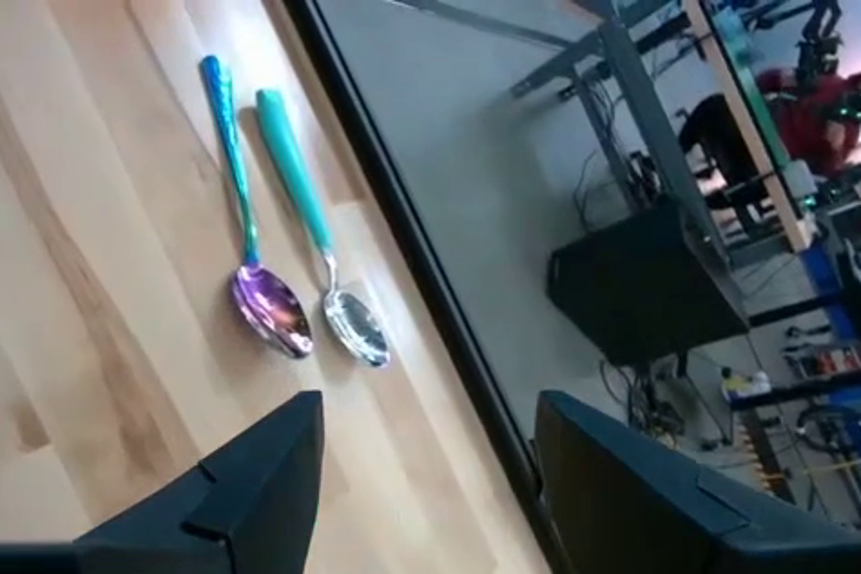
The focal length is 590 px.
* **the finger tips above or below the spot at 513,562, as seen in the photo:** above
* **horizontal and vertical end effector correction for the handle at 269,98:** left: 3.5 in and up: 2.3 in
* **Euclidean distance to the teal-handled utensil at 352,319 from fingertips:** 10.4 in
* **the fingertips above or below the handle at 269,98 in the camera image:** below
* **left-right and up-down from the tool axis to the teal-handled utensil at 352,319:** left: 1.3 in and down: 2.8 in
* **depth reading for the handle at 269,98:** 14.9 in
